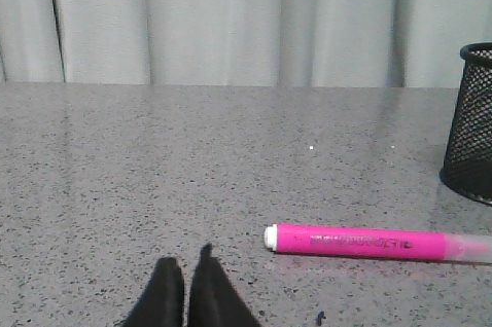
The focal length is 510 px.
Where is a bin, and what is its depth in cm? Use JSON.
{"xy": [483, 123], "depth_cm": 34.0}
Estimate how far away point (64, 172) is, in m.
0.390
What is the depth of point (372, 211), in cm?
33.5
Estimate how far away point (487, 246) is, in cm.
27.9
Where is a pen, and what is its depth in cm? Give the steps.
Position in the image: (388, 245)
Edges: (387, 258), (388, 229)
Span in the image = √((388 - 387)² + (258 - 229)²) = 29 px
True span ≈ 1.6 cm
Depth = focal length · true span / span in the image = 510 · 1.6 / 29 = 28.1 cm
